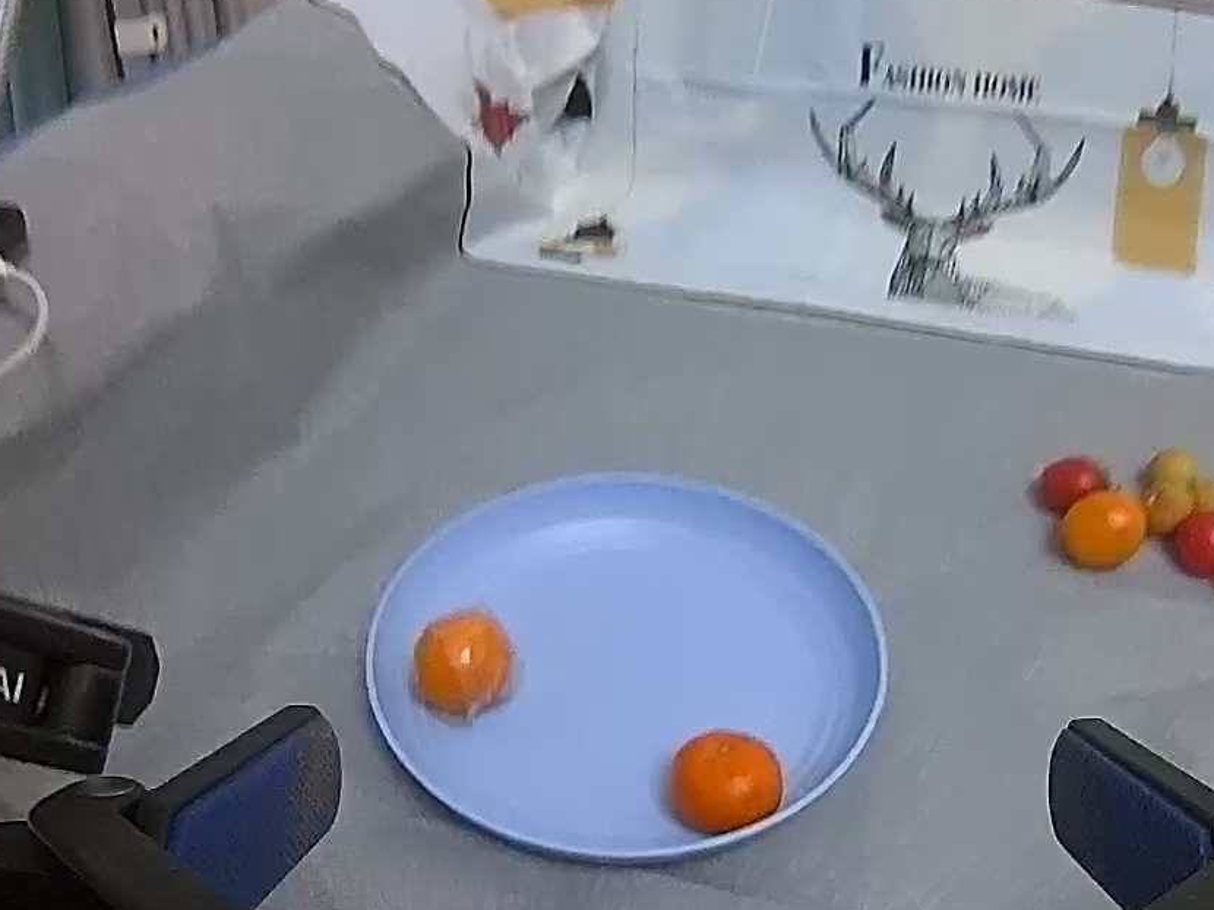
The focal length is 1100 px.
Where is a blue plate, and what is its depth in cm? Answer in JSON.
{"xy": [650, 556], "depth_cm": 45.9}
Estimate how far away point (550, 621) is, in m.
0.431
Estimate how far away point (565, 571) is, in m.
0.452
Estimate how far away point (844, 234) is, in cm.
71.7
